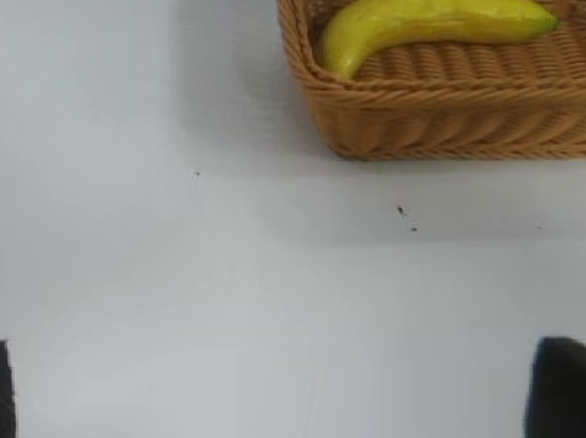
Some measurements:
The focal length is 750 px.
(1) Locate the basket and estimate the distance from the camera (cm).
Solution: [491, 109], 34.7 cm
(2) Can you tell how far the banana seen at [433, 21] is from the camera?
Solution: Roughly 42.5 cm
